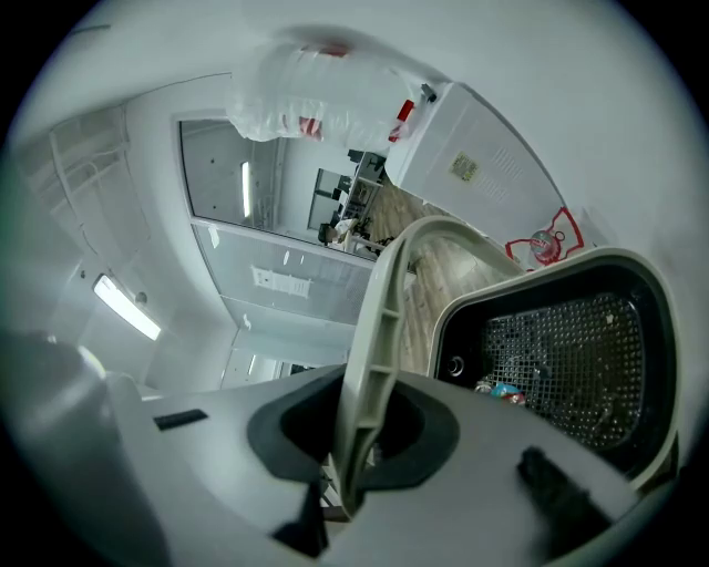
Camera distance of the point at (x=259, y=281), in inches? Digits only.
73.3
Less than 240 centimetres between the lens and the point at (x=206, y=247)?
yes
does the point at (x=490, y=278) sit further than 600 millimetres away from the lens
yes
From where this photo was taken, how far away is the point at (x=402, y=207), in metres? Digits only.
2.503
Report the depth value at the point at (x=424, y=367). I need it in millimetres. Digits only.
1256
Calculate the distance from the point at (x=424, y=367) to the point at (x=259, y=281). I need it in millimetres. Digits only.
1992
